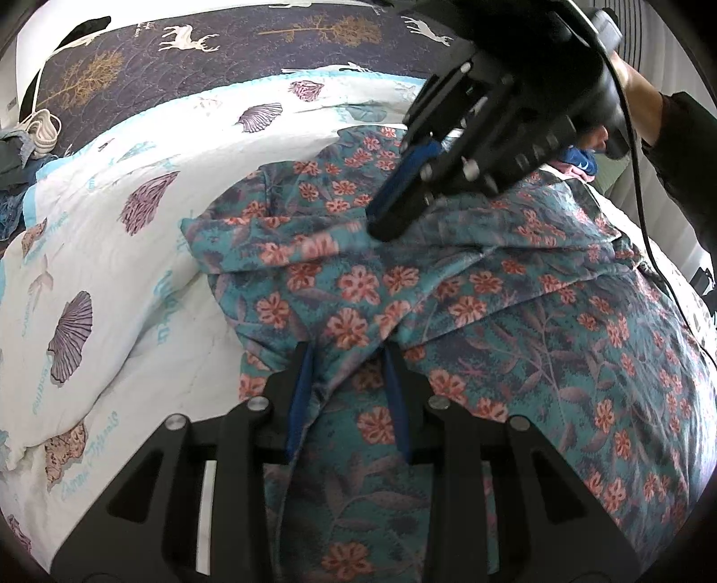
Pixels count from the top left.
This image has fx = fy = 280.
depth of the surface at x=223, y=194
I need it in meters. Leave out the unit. 0.173
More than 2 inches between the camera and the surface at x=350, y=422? Yes.
